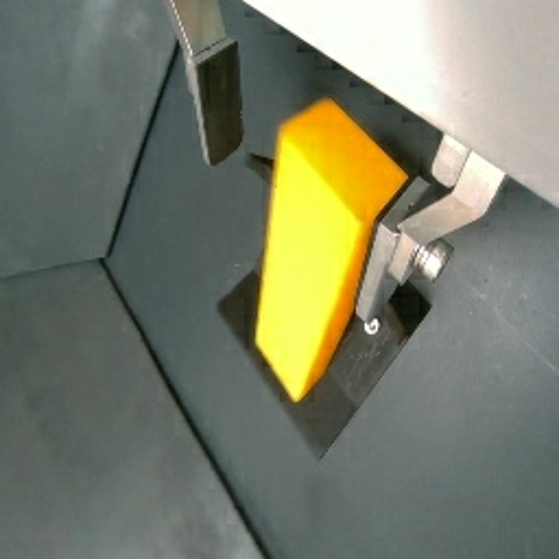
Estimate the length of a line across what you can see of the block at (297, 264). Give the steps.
Physical size: about 15.0 cm
Edge pixels: (262, 352), (355, 124)
Apparent size = sqrt((355 - 262)^2 + (352 - 124)^2) = 246 px
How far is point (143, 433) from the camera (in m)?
0.350
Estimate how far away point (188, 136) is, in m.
0.333
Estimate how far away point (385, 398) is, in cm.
24.7
